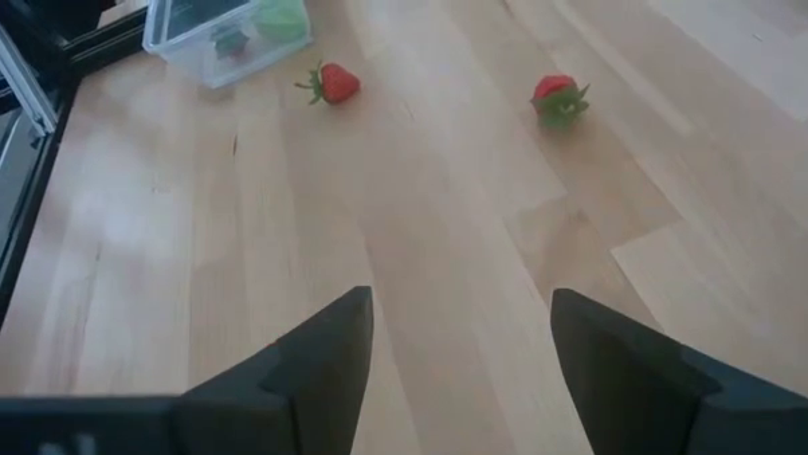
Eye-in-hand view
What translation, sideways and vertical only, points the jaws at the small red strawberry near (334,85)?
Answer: 9.5 centimeters to the left, 4.7 centimeters up
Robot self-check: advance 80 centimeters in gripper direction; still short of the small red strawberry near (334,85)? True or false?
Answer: false
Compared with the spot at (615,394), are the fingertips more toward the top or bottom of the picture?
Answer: top
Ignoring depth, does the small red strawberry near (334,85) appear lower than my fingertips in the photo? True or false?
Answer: false
